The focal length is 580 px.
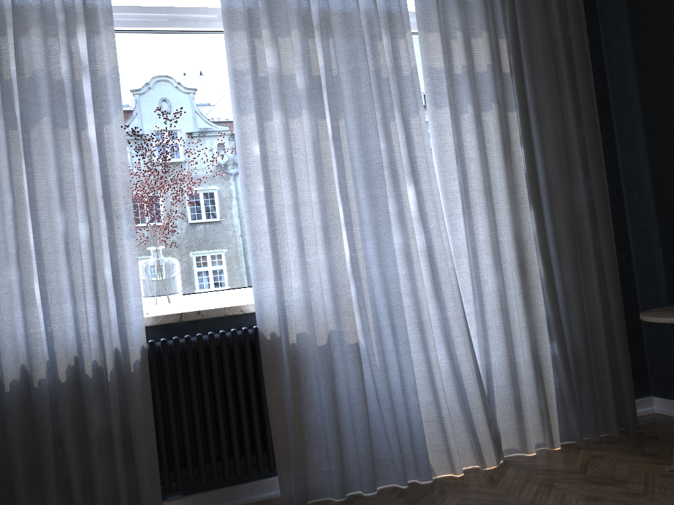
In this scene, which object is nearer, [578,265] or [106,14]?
[106,14]

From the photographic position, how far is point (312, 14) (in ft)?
8.35

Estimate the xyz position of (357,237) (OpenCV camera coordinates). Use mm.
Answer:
(85, -105, 2469)

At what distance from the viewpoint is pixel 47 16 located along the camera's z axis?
2195 mm

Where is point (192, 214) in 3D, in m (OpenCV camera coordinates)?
(-0.67, -0.22, 2.72)

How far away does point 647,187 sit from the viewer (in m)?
3.00

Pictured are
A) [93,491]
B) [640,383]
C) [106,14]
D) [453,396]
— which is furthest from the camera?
[640,383]

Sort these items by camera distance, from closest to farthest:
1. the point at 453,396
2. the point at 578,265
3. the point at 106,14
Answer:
the point at 106,14 < the point at 453,396 < the point at 578,265

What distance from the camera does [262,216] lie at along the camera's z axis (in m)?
2.41

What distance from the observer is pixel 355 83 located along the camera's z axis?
2.55m

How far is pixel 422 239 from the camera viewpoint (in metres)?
2.59

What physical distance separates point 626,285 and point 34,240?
283cm

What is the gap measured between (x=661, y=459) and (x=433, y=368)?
3.25 feet

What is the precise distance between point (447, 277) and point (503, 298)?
0.32 metres

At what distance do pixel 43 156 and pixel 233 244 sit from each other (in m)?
0.89

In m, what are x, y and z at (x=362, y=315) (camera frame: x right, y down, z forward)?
(0.11, 0.22, 2.45)

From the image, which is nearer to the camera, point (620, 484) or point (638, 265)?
point (620, 484)

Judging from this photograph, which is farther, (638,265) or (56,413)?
(638,265)

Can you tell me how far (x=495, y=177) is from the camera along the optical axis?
2695 mm

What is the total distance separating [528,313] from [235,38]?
5.86ft

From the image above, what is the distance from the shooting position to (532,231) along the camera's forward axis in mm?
2728

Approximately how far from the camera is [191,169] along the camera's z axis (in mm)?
2626

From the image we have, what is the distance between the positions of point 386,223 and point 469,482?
3.69 feet
